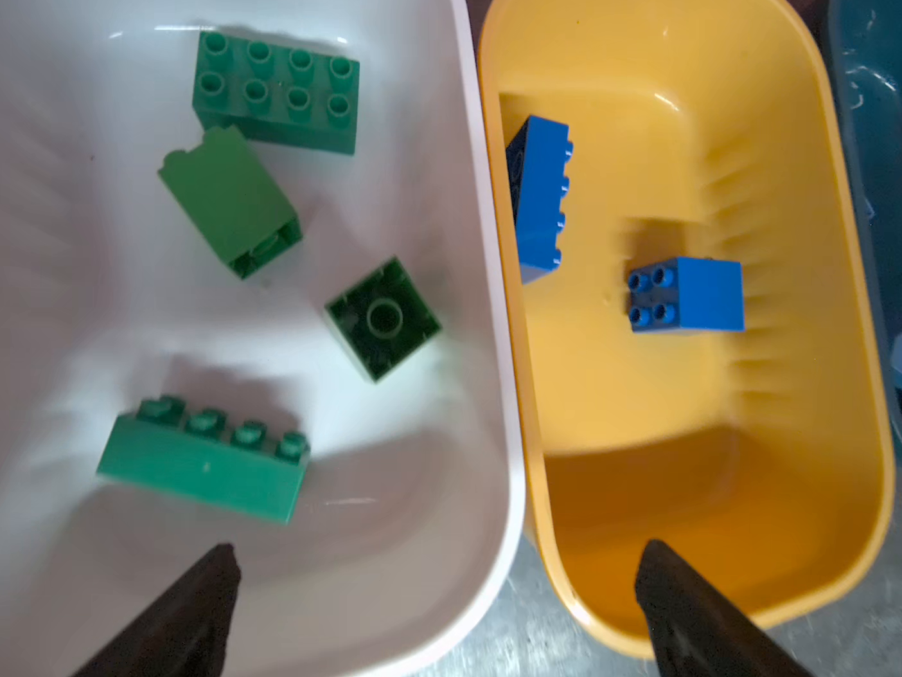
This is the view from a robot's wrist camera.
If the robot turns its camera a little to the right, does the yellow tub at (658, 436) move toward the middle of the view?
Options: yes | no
yes
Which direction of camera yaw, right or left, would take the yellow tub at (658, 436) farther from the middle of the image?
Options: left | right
left
